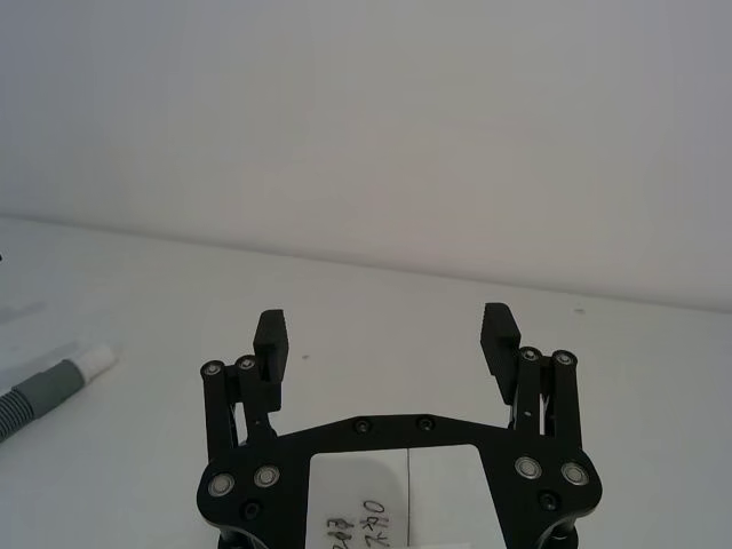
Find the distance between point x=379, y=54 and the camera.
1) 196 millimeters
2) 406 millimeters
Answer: 2
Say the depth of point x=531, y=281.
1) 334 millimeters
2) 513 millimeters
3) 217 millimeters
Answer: 2
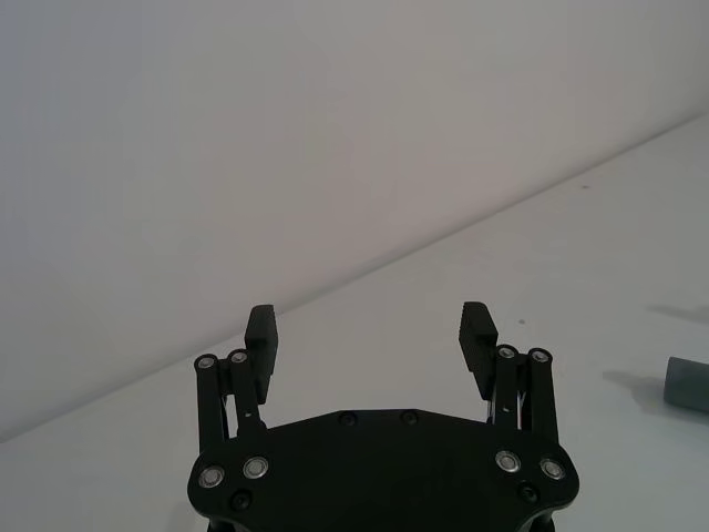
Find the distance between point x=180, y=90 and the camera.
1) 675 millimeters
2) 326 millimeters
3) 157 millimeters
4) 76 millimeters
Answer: 2
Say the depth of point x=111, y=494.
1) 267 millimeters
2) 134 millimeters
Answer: 1
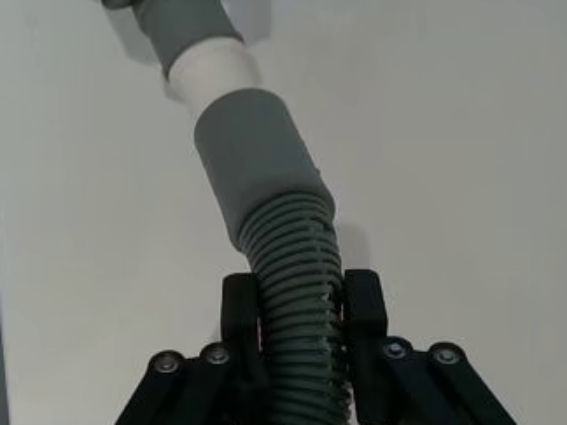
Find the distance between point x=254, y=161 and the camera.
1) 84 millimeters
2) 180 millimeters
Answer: 2
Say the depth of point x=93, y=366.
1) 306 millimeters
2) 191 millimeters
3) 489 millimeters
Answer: 1
